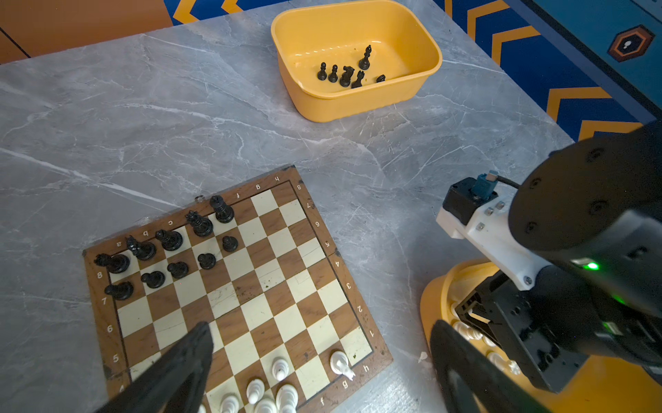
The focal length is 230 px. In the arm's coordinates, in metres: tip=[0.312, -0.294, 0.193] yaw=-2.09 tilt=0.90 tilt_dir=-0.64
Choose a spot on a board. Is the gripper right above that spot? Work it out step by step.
Board: pixel (279, 302)
Where the gripper would land: (297, 324)
Gap right in the image ≈ -0.019 m
Gap up in the image ≈ 0.019 m
Image right, in the arm's axes = (cos(yaw), sin(yaw)) = (cos(-2.09), sin(-2.09)) = (-0.496, -0.868)
Image up, in the arm's axes = (-sin(yaw), cos(yaw)) = (0.868, -0.496)
Move = gap right · image right + gap up · image up = -0.019 · (-0.496, -0.868) + 0.019 · (0.868, -0.496) = (0.026, 0.007) m
Goal = tip + move = (0.312, -0.294) + (0.026, 0.007) = (0.338, -0.287) m
Distance to move = √(0.026² + 0.007²) = 0.027 m
Lined up (within 0.02 m)? 0.027 ≥ 0.02, so no
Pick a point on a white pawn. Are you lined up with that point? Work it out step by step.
White pawn: pixel (256, 386)
Where the gripper would land: (297, 324)
Gap right in the image ≈ -0.035 m
Gap up in the image ≈ -0.048 m
Image right, in the arm's axes = (cos(yaw), sin(yaw)) = (cos(-2.09), sin(-2.09)) = (-0.496, -0.868)
Image up, in the arm's axes = (-sin(yaw), cos(yaw)) = (0.868, -0.496)
Move = gap right · image right + gap up · image up = -0.035 · (-0.496, -0.868) + (-0.048) · (0.868, -0.496) = (-0.024, 0.054) m
Goal = tip + move = (0.312, -0.294) + (-0.024, 0.054) = (0.288, -0.240) m
Distance to move = √((-0.024)² + 0.054²) = 0.059 m
Lined up (within 0.02 m)? 0.059 ≥ 0.02, so no
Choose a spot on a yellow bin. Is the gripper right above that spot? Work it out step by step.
Yellow bin: pixel (329, 33)
Where the gripper would land: (297, 324)
Gap right in the image ≈ 0.037 m
Gap up in the image ≈ 0.413 m
Image right, in the arm's axes = (cos(yaw), sin(yaw)) = (cos(-2.09), sin(-2.09)) = (-0.496, -0.868)
Image up, in the arm's axes = (-sin(yaw), cos(yaw)) = (0.868, -0.496)
Move = gap right · image right + gap up · image up = 0.037 · (-0.496, -0.868) + 0.413 · (0.868, -0.496) = (0.340, -0.237) m
Goal = tip + move = (0.312, -0.294) + (0.340, -0.237) = (0.652, -0.531) m
Distance to move = √(0.340² + (-0.237)²) = 0.414 m
Lined up (within 0.02 m)? 0.414 ≥ 0.02, so no
